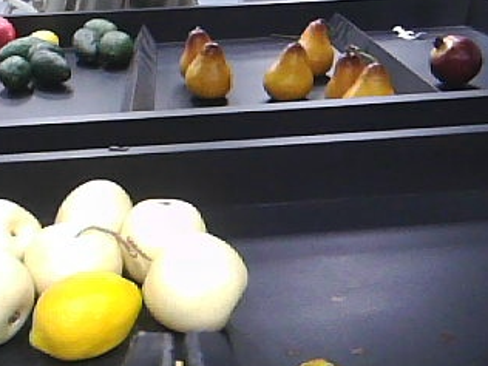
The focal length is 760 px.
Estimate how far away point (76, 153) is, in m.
0.833
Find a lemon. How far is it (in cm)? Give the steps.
Pixel: (85, 314)
Edge pixels: (33, 315), (136, 315)
Span in pixels = 136 - 33 = 103 px
True span ~ 8.0 cm
Distance = focal length * true span / span in pixels = 760 * 8.0 / 103 = 59.0 cm
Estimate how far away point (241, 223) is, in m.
0.821
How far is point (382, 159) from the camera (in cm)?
85.1
